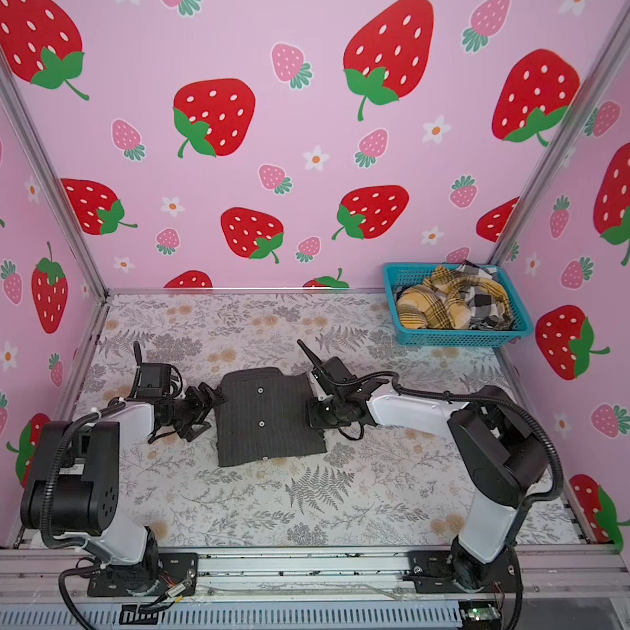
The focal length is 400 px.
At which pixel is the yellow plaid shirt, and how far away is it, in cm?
(442, 300), 108.1 cm
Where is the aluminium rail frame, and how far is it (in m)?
(14, 574), 0.766 m
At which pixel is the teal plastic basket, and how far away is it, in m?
(398, 276), 1.179 m
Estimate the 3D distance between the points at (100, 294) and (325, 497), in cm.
89.4
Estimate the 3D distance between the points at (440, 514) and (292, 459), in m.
0.325
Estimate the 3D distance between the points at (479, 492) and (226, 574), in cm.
50.6
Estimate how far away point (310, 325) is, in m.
1.155
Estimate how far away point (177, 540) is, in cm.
79.5
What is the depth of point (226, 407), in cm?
94.2
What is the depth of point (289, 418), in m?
0.941
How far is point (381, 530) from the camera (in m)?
0.805
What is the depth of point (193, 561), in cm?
76.3
